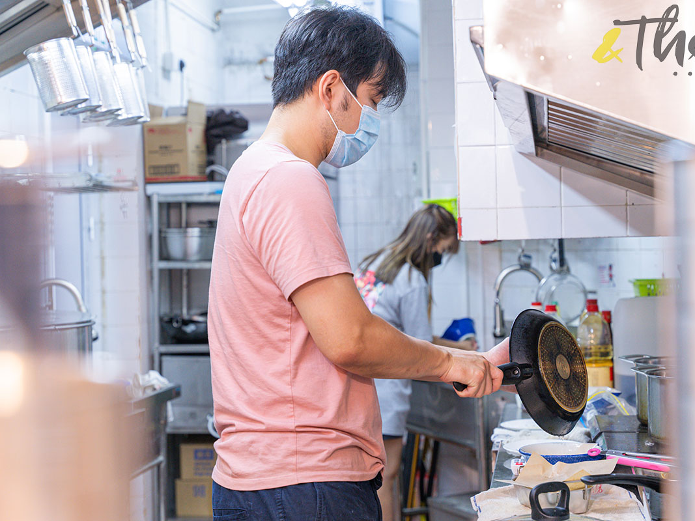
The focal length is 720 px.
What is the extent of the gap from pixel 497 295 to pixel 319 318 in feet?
7.82

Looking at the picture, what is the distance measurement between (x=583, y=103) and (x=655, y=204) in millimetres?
1234

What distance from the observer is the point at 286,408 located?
1167 millimetres

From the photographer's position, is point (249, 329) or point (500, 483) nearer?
point (249, 329)

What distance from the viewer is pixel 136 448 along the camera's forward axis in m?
0.45

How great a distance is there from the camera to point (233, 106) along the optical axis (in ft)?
15.0

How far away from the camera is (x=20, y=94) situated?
10.4 feet

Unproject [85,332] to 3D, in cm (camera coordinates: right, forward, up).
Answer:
(-22, 60, -6)

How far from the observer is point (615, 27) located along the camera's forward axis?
115 centimetres

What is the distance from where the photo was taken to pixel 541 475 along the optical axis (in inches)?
51.4

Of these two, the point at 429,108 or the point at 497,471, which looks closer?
the point at 497,471

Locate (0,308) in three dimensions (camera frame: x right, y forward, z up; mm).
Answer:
(-170, 358, -23)

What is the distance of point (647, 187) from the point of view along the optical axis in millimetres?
2086

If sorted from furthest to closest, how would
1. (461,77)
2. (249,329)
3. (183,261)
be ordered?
1. (183,261)
2. (461,77)
3. (249,329)

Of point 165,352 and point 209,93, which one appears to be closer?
point 165,352

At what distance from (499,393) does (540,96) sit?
7.30 feet

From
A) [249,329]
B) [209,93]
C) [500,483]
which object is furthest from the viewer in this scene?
[209,93]

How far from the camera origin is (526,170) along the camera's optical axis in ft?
7.31

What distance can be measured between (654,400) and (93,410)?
1479 millimetres

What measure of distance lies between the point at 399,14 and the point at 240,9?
1170 mm

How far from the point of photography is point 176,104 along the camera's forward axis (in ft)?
15.2

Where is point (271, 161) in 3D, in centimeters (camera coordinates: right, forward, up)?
(-12, 116, 16)

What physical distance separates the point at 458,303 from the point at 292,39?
2963 mm
